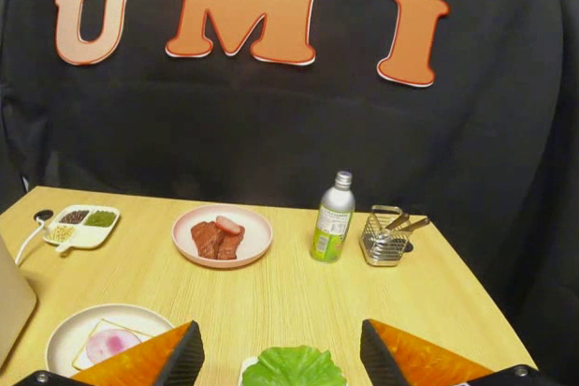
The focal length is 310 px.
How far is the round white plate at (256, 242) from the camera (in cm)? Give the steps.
Real size: about 21.4 cm
Edge pixels: (172, 236), (272, 236)
Size in the image = 272 - 172 = 100 px
Depth = focal length * real size / size in the image = 310 * 21.4 / 100 = 66.3 cm
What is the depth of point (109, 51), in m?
0.651
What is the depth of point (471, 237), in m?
0.887
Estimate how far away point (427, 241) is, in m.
0.733
